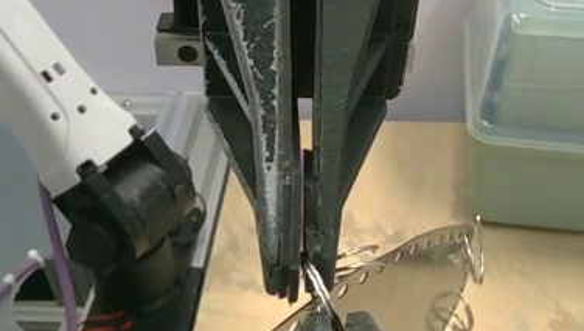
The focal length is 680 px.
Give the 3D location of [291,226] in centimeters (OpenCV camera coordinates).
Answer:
(0.0, 1.3, 15.0)

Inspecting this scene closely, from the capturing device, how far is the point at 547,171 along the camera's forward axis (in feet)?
1.80

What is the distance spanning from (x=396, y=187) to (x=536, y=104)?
0.588 ft

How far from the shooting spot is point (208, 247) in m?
0.61

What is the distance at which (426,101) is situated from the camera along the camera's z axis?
0.76 meters

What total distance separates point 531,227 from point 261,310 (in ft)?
0.85

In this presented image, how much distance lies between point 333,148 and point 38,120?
1.136 ft

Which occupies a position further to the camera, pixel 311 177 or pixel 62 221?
pixel 62 221

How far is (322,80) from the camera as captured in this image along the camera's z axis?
0.501 ft

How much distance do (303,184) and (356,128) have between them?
0.156 feet

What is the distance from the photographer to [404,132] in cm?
73.5

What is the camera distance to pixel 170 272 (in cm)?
54.1

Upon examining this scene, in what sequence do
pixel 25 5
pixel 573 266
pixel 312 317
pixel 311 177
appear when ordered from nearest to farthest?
pixel 312 317 → pixel 311 177 → pixel 25 5 → pixel 573 266

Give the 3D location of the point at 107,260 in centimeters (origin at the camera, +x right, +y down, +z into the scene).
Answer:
(-12.7, 6.6, 48.0)

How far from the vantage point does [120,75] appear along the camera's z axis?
798 millimetres

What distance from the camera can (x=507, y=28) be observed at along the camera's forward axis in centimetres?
50.7

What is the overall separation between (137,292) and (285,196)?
1.324 feet

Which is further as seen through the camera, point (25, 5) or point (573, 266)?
point (573, 266)

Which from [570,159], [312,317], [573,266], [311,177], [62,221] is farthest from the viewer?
[62,221]

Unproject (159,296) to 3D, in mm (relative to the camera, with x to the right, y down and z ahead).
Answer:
(-104, 104, 543)

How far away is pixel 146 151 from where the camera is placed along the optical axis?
485 mm

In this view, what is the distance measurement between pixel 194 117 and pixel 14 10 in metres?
0.33

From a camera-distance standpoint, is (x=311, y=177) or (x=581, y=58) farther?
(x=581, y=58)
